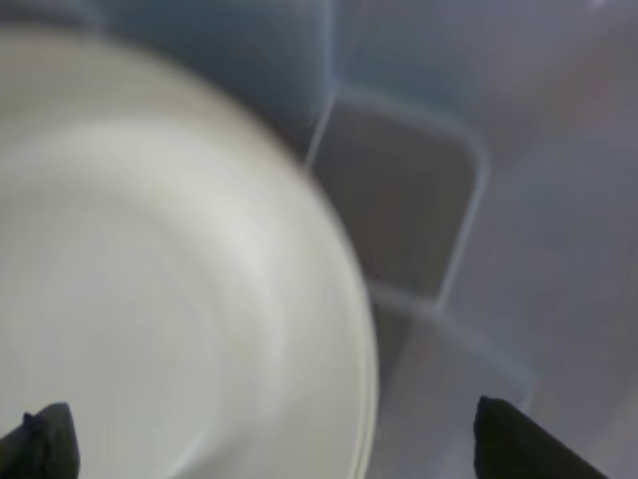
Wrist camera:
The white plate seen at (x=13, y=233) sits 6.1 inches from the gripper's fingertips.
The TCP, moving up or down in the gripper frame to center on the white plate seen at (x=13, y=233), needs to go 0.9 inches down.
